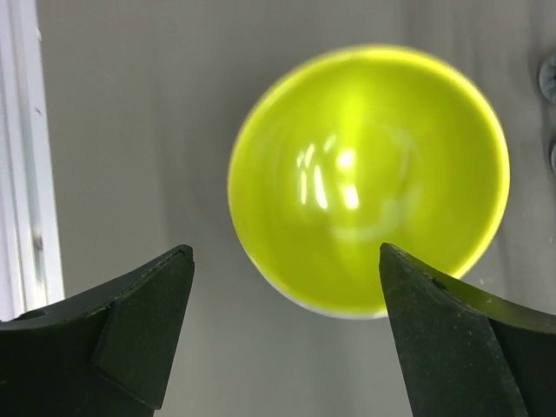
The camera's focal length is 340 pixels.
What lateral offset separates the white rail from the gripper's fingertips? Give it in cm.
Answer: left by 19.8 centimetres
Gripper aimed at the lime green bowl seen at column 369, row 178, within 3 centimetres?
Answer: no
How far must the end effector move forward until its tips are level with the lime green bowl? Give it in cm.
Answer: 4.5 centimetres
